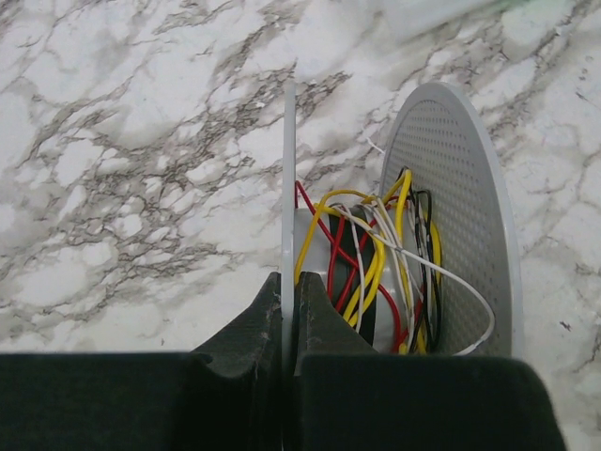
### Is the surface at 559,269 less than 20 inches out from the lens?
yes

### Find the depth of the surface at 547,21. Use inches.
14.0

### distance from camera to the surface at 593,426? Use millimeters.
294

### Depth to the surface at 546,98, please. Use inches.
13.6

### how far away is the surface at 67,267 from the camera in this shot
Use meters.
0.409

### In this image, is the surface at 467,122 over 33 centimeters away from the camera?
no

